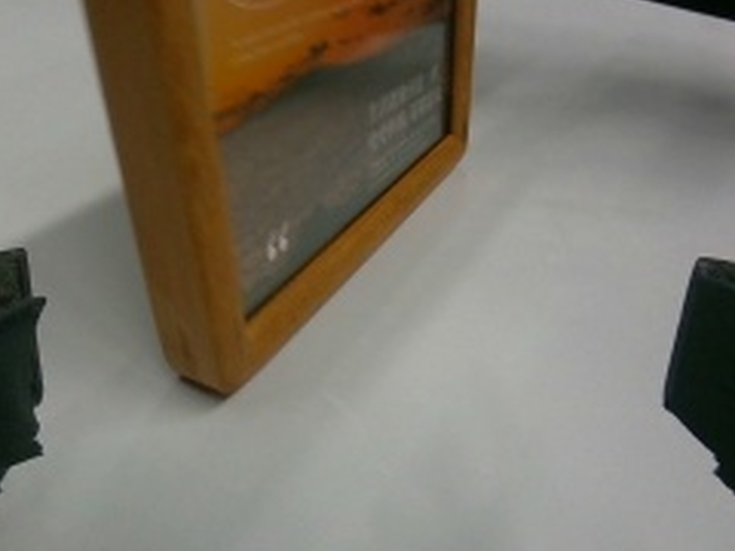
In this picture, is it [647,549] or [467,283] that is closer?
[647,549]

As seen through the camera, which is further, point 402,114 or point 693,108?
point 693,108

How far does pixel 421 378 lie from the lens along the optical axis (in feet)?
0.615

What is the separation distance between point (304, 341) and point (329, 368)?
12 mm

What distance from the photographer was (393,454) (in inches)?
6.52

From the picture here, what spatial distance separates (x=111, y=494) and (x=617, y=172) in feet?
0.828

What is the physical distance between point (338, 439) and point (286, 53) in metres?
0.097

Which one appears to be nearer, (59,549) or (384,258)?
(59,549)

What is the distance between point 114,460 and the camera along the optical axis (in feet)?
0.487

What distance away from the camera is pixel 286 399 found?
172 millimetres

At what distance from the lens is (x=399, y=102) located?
8.87 inches

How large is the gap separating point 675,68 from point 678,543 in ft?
1.161

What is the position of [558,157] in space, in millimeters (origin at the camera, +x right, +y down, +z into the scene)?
(85, -54, 311)

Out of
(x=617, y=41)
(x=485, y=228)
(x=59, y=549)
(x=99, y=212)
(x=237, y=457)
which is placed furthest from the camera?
(x=617, y=41)

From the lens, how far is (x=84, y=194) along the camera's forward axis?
22.6cm

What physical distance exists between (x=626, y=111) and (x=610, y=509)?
0.841ft

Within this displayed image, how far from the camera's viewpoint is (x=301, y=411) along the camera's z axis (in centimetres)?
17.0

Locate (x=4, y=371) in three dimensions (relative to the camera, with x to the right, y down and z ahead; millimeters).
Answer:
(-43, 11, 74)

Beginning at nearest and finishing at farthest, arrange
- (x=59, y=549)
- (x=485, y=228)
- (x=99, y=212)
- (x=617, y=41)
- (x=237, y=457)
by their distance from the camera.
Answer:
(x=59, y=549)
(x=237, y=457)
(x=99, y=212)
(x=485, y=228)
(x=617, y=41)

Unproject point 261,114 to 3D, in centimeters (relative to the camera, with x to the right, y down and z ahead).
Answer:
(-2.6, -3.9, 15.9)

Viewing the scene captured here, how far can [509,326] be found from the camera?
0.212 metres

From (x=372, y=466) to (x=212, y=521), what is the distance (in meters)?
0.040

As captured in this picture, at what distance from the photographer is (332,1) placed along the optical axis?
177mm
